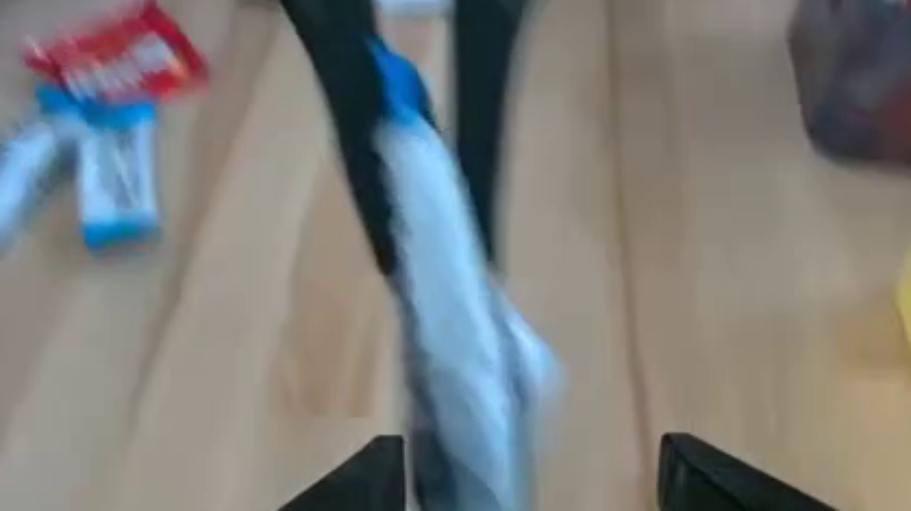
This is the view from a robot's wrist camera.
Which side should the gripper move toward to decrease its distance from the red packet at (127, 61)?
left
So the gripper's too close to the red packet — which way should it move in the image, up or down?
down
